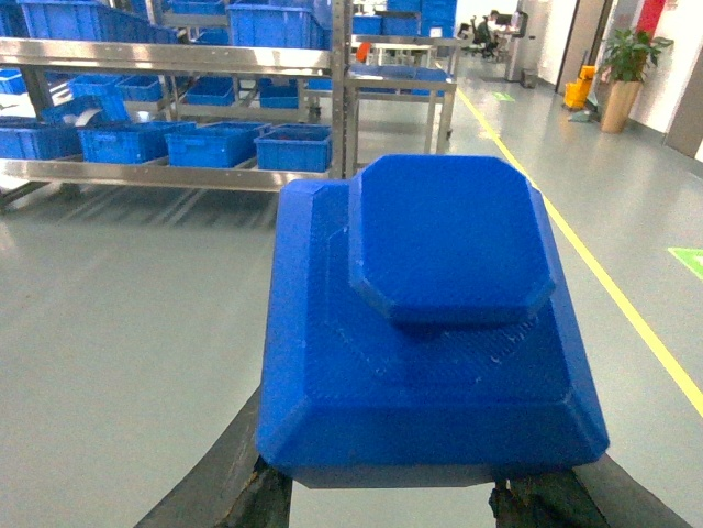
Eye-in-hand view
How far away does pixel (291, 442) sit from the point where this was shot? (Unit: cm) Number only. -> 6.3
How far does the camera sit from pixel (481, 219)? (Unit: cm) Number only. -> 6.3
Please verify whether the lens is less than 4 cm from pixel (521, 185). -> no
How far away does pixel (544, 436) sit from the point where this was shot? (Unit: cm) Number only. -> 6.4
